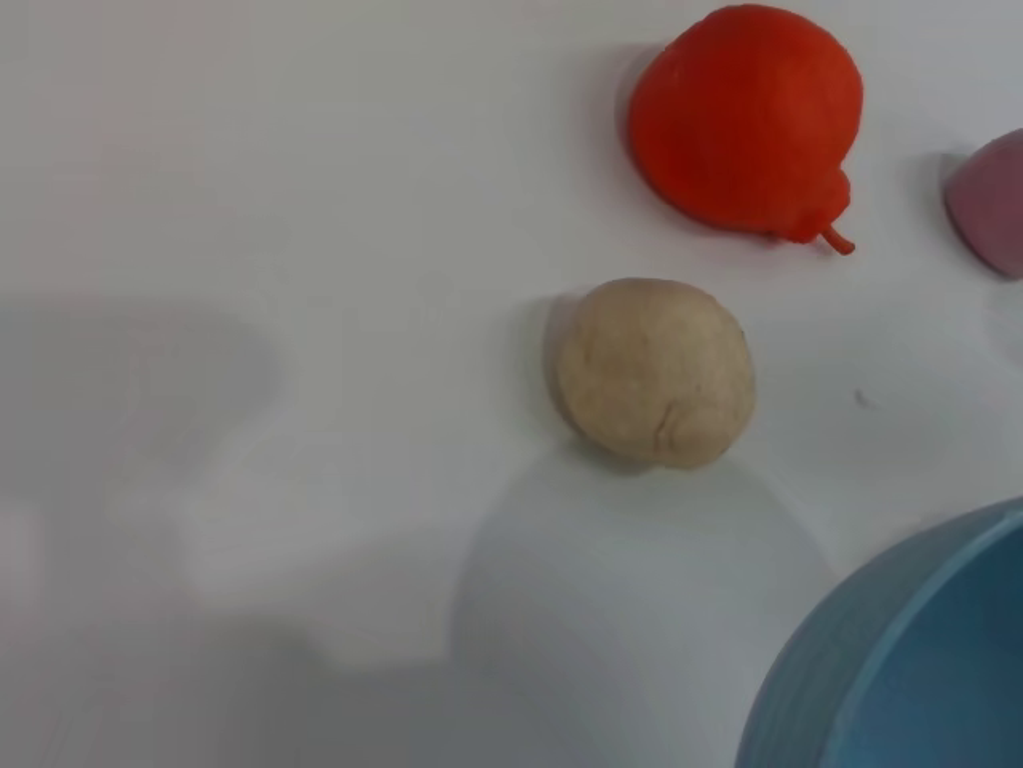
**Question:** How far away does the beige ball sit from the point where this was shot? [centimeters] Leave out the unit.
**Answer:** 28.2

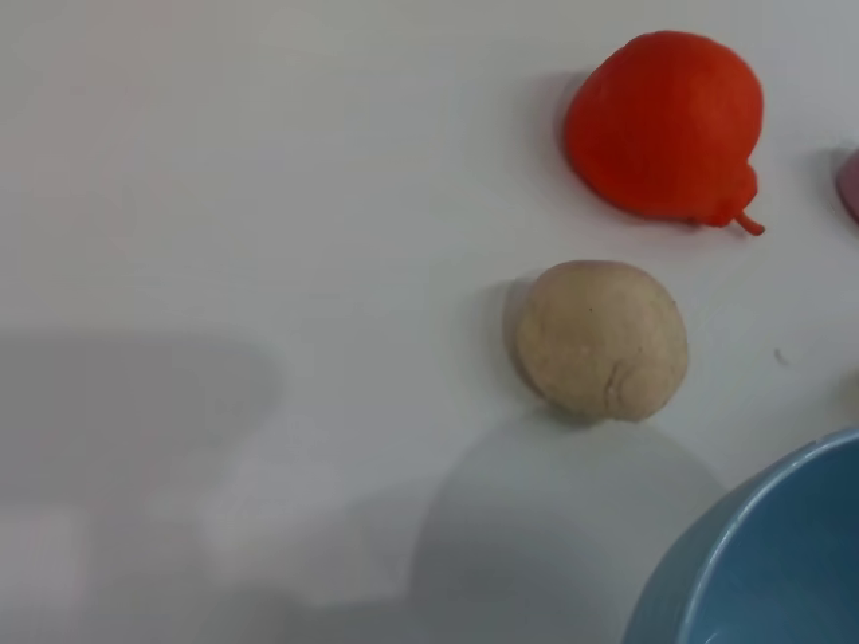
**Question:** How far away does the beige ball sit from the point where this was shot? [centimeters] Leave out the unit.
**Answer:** 27.9

